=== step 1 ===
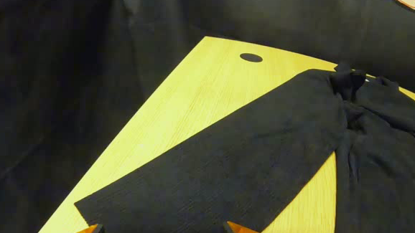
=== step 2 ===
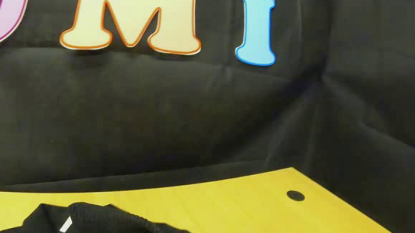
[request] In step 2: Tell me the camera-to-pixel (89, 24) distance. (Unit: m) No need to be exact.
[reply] 0.40 m.
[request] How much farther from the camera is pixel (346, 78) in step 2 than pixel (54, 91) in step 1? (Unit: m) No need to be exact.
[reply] 0.33 m.
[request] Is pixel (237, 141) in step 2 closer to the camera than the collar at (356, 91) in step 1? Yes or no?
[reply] No.
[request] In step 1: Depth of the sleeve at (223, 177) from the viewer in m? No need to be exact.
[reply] 0.21 m.
